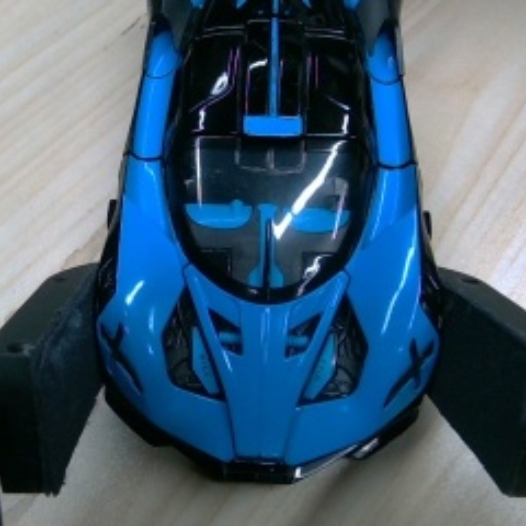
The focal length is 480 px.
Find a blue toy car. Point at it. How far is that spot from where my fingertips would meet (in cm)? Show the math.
Where the fingertips would meet: pixel (257, 294), depth ≈ 11.4 cm
Blue toy car: pixel (266, 305), depth ≈ 8.1 cm
Ahead = object depth − fingertip depth = 8.1 − 11.4 = -3.3 cm
Right of the fingertips ≈ -0.1 cm
Down from the fingertips ≈ 0.0 cm
Total distance = √(ahead² + right² + down²) = √((-3.3)² + (-0.1)² + 0.0²) = 3.3 cm
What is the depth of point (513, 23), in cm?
14.4
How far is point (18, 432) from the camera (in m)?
0.065
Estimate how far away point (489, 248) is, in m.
0.116
